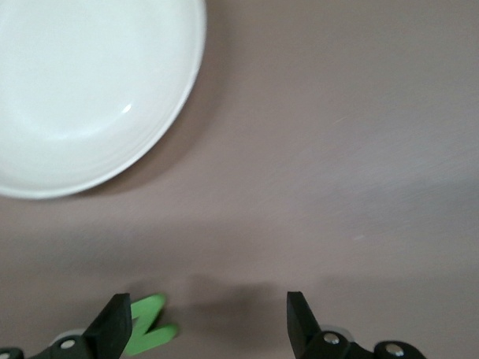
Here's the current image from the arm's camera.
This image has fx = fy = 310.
### From the fingertips, how far forward (along the gripper axis) is the cream plate @ [83, 80] (cm)?
~6.4 cm

### If you want to line up with the cream plate @ [83, 80], is it a left or a right move?
Left

### Given the wrist camera frame, should the end effector be moved up or down to point directly at the cream plate @ [83, 80]?
Up

